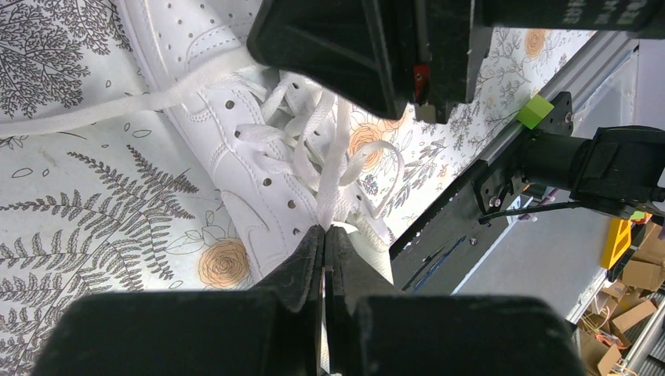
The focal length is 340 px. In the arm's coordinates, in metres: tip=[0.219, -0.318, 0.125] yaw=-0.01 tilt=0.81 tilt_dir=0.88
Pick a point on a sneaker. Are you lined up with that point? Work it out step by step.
Sneaker: pixel (264, 133)
Going straight down, the gripper lands at: (243, 181)
Error right in the image ≈ -0.017 m (as if seen from straight overhead; perspective puts the point's pixel right of the landing spot)
Error up in the image ≈ 0.042 m
Image right, in the arm's axes = (cos(yaw), sin(yaw)) = (cos(-0.01), sin(-0.01)) = (1.000, -0.010)
Image up, in the arm's axes = (-sin(yaw), cos(yaw)) = (0.010, 1.000)
Move = error right × image right + error up × image up = -0.017 × (1.000, -0.010) + 0.042 × (0.010, 1.000) = (-0.017, 0.042) m
New position = tip + move = (0.219, -0.318) + (-0.017, 0.042) = (0.202, -0.276) m
Length of the move = √((-0.017)² + 0.042²) = 0.045 m
Lined up (within 0.02 m)? 0.045 ≥ 0.02, so no
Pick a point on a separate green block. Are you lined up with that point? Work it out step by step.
Separate green block: pixel (534, 111)
Going straight down, the gripper lands at: (243, 181)
Error right in the image ≈ 0.345 m
Error up in the image ≈ 0.043 m
Image right, in the arm's axes = (cos(yaw), sin(yaw)) = (cos(-0.01), sin(-0.01)) = (1.000, -0.010)
Image up, in the arm's axes = (-sin(yaw), cos(yaw)) = (0.010, 1.000)
Move = error right × image right + error up × image up = 0.345 × (1.000, -0.010) + 0.043 × (0.010, 1.000) = (0.345, 0.040) m
New position = tip + move = (0.219, -0.318) + (0.345, 0.040) = (0.564, -0.278) m
Length of the move = √(0.345² + 0.040²) = 0.347 m
Lined up (within 0.02 m)? 0.347 ≥ 0.02, so no
